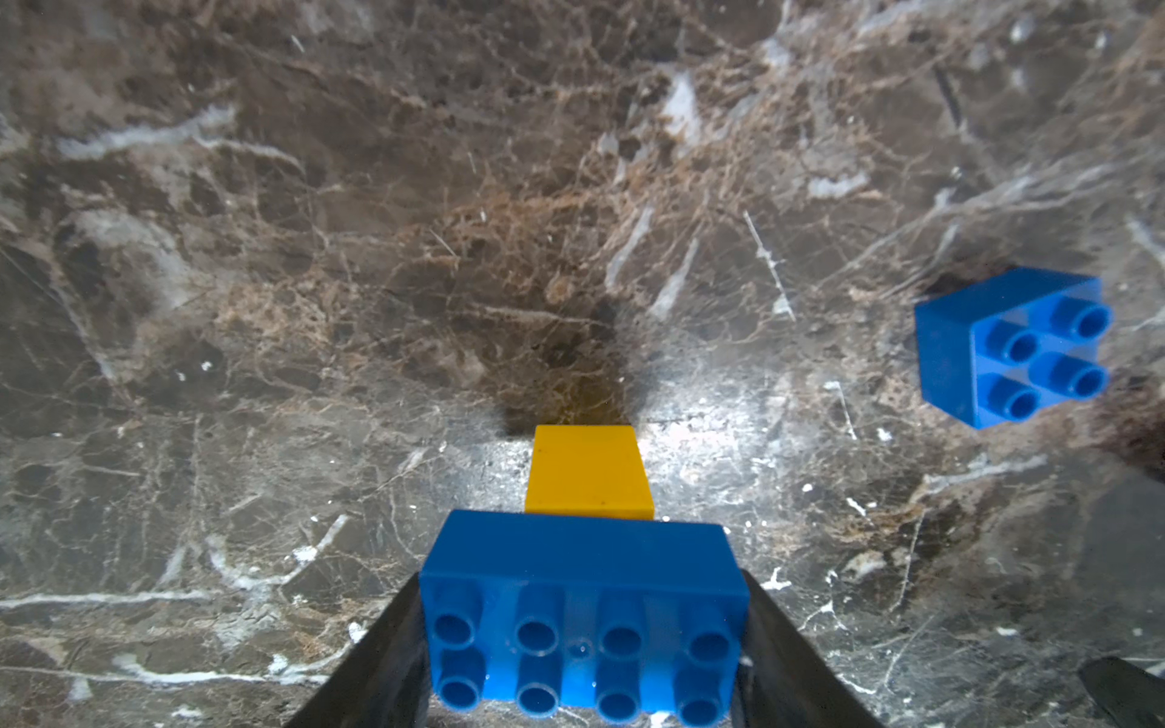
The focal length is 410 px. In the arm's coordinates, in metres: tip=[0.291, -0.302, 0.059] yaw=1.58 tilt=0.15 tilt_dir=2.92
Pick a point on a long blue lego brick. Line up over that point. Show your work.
Long blue lego brick: pixel (584, 622)
Where the gripper would land: (578, 595)
Offset right in the picture ≈ 0.001 m
Offset up in the picture ≈ 0.007 m, ignoring height (the point only appears below the landing spot because of the viewpoint)
Picture right, in the arm's axes = (cos(yaw), sin(yaw)) = (cos(1.58), sin(1.58)) = (-0.009, 1.000)
Picture up, in the arm's axes = (-sin(yaw), cos(yaw)) = (-1.000, -0.009)
Move = offset right · picture right + offset up · picture up = 0.001 · (-0.009, 1.000) + 0.007 · (-1.000, -0.009) = (-0.007, 0.001) m
Target = tip + move = (0.291, -0.302) + (-0.007, 0.001) = (0.284, -0.301) m
Distance to move = √((-0.007)² + 0.001²) = 0.007 m
Lined up to begin with (within 0.02 m)? 0.007 < 0.02, so yes
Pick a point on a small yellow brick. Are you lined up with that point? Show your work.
Small yellow brick: pixel (590, 474)
Where the gripper would land: (578, 595)
Offset right in the picture ≈ 0.004 m
Offset up in the picture ≈ 0.017 m
Picture right, in the arm's axes = (cos(yaw), sin(yaw)) = (cos(1.58), sin(1.58)) = (-0.009, 1.000)
Picture up, in the arm's axes = (-sin(yaw), cos(yaw)) = (-1.000, -0.009)
Move = offset right · picture right + offset up · picture up = 0.004 · (-0.009, 1.000) + 0.017 · (-1.000, -0.009) = (-0.017, 0.004) m
Target = tip + move = (0.291, -0.302) + (-0.017, 0.004) = (0.274, -0.298) m
Distance to move = √((-0.017)² + 0.004²) = 0.017 m
Lined up (within 0.02 m)? 0.017 < 0.02, so yes
